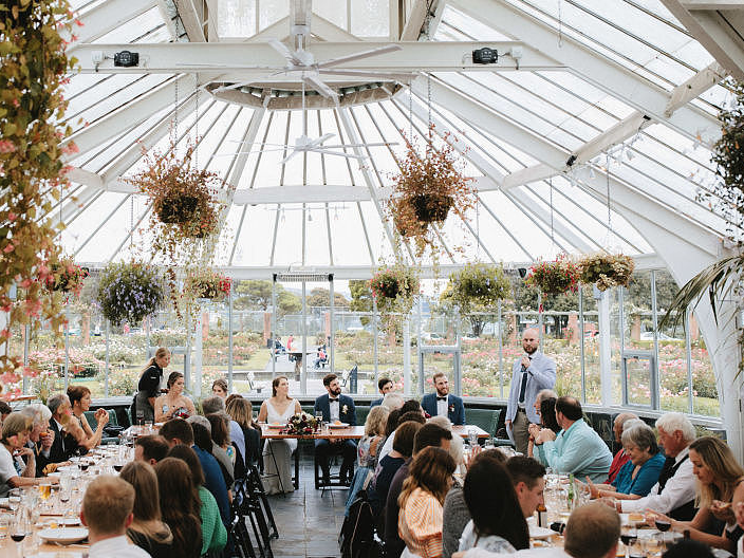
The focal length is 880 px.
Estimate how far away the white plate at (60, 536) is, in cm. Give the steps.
Edge pixels: (38, 536), (87, 534)
Actual size: about 27.6 cm
Size in pixels = sqrt((87 - 38)^2 + (536 - 534)^2) = 49 px
Depth = focal length * actual size / size in pixels = 880 * 27.6 / 49 = 495.7 cm
